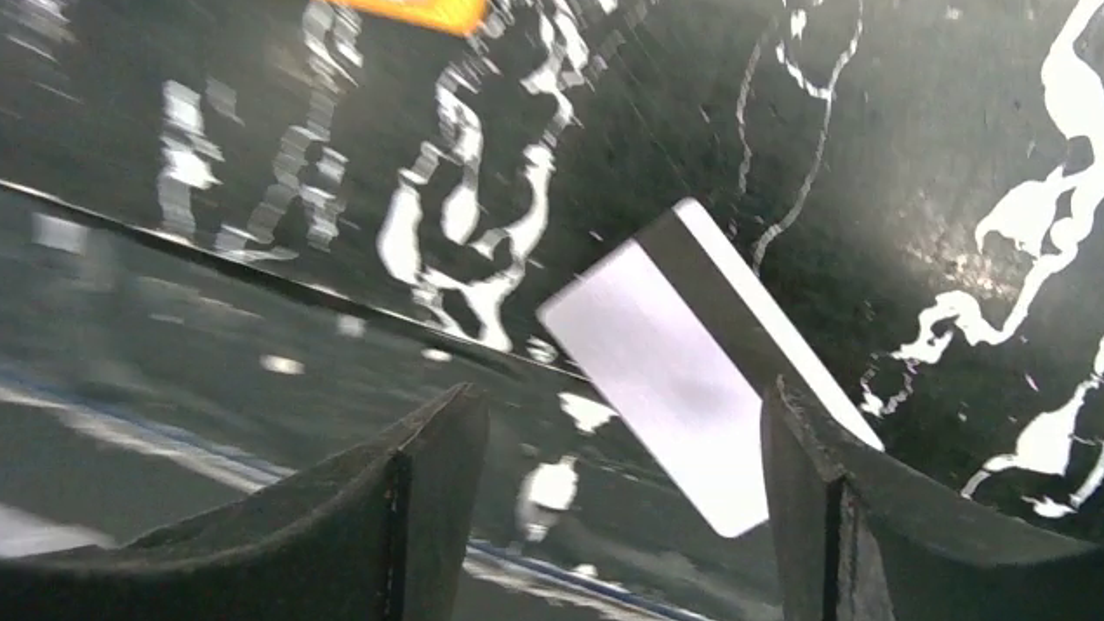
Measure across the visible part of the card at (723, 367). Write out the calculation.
Actual size ≈ 5.3 cm
Opposite edges: (636, 434), (787, 319)
Size in the image = sqrt((787 - 636)^2 + (434 - 319)^2) = 190 px
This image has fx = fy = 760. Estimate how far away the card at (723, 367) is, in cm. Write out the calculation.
Distance = focal length * actual size / size in the image = 760 * 5.3 / 190 = 21.2 cm
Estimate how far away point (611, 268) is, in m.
0.196
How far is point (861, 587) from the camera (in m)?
0.078
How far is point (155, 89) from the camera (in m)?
0.199
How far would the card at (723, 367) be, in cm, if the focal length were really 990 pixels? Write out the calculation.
Distance = focal length * actual size / size in the image = 990 * 5.3 / 190 = 27.6 cm
